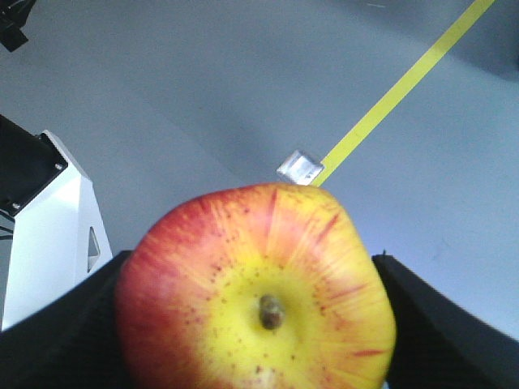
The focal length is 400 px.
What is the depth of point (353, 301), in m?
0.089
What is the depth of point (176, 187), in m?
1.344
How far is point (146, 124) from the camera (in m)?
1.506
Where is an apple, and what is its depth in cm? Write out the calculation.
Position in the image: (251, 289)
Opposite edges: (116, 286), (382, 286)
Span in pixels = 382 - 116 = 266 px
Actual span ~ 6.1 cm
Distance = focal length * actual span / span in pixels = 400 * 6.1 / 266 = 9.2 cm
